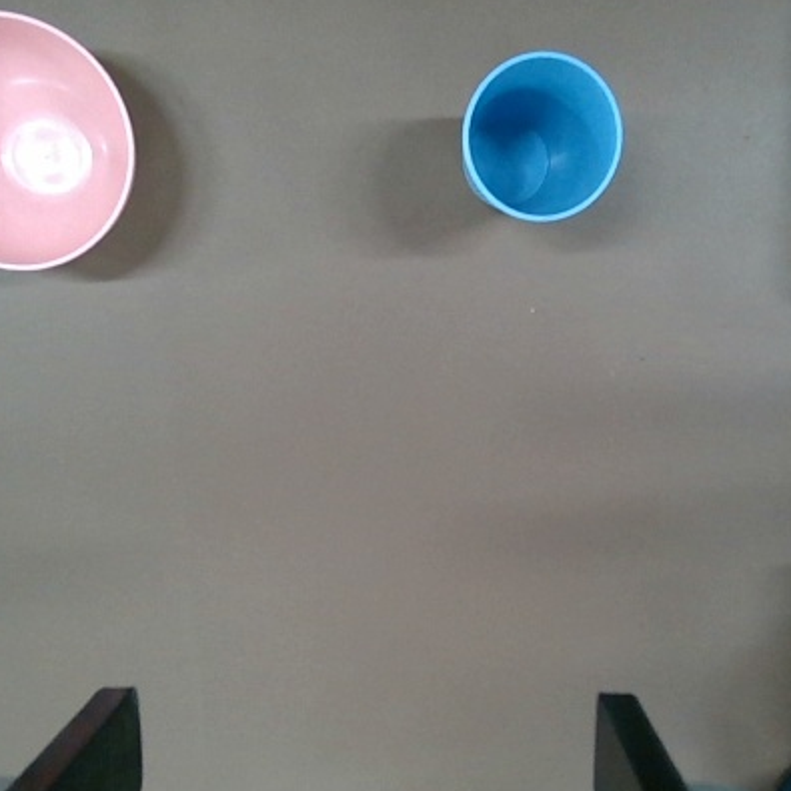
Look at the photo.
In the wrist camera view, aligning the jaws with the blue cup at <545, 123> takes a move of 0.087 meters to the right and 0.210 meters up.
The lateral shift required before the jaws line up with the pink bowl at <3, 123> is 0.238 meters to the left.
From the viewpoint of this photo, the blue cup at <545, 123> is 0.477 meters away.
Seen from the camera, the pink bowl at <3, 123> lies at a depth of 0.455 meters.
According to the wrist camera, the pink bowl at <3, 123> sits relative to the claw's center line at 0.205 meters up.
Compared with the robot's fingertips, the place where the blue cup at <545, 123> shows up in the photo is higher.
